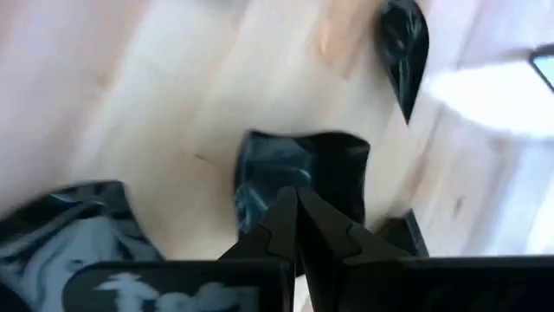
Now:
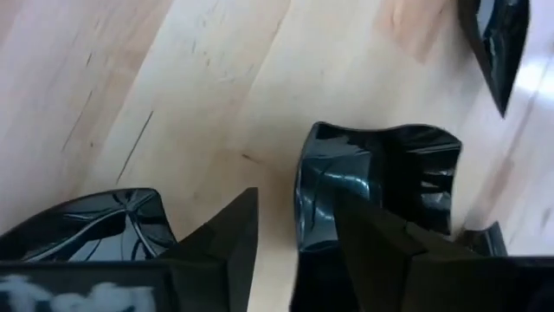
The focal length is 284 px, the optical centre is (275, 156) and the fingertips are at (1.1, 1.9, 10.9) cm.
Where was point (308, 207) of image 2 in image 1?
[253, 201]
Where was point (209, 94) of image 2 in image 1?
[167, 107]
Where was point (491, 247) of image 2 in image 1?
[411, 231]
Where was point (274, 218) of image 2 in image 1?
[222, 211]
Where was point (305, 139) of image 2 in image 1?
[240, 143]
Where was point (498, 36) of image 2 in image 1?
[405, 60]
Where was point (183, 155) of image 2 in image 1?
[145, 156]
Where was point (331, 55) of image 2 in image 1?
[270, 75]
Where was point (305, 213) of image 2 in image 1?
[250, 207]
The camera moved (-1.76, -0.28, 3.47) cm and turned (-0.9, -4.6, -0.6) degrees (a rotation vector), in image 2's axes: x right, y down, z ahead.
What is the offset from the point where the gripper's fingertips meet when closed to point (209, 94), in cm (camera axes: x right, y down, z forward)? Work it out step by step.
In image 1: (167, 107)
Lens distortion: small
Corrected for the turn = (167, 107) rotated by (0.9, 4.6, 0.6) degrees = (193, 103)
Disparity in x = 193 - 209 = -16 px
Pixels from centre = 193 - 275 = -82 px
Depth = (focal length · move right - pixels from centre · move ahead) / disparity = (284 · (-1.76) - (-82) · 3.47) / (-16) = (-499.84 - (-284.54)) / (-16) = -215.3 / (-16) = 13.5 cm
Right of the camera = (x - centre x) · depth / focal length = (209 - 275) · 13.5 / 284 = -3.1 cm
Down from the camera = (y - centre y) · depth / focal length = (94 - 156) · 13.5 / 284 = -2.9 cm
From the fingertips = (right, down, depth) - fingertips = (-3.1, -2.9, 13.5) - (1.1, 1.9, 10.9) = (-4.2, -4.8, 2.6) cm
Between the fingers? no
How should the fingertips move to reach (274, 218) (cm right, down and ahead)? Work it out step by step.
In image 1: (222, 211)
Lens distortion: small
Corrected for the turn = (222, 211) rotated by (0.9, 4.6, 0.6) degrees = (245, 205)
Disparity in x = 245 - 274 = -29 px
Pixels from centre = 245 - 275 = -30 px
Depth = (focal length · move right - pixels from centre · move ahead) / disparity = (284 · (-1.76) - (-30) · 3.47) / (-29) = (-499.84 - (-104.1)) / (-29) = -395.74 / (-29) = 13.6 cm
Right of the camera = (x - centre x) · depth / focal length = (274 - 275) · 13.6 / 284 = 0.0 cm
Down from the camera = (y - centre y) · depth / focal length = (218 - 156) · 13.6 / 284 = 3.0 cm
From the fingertips = (right, down, depth) - fingertips = (0.0, 3.0, 13.6) - (1.1, 1.9, 10.9) = (-1.1, 1.1, 2.7) cm
Between the fingers? no
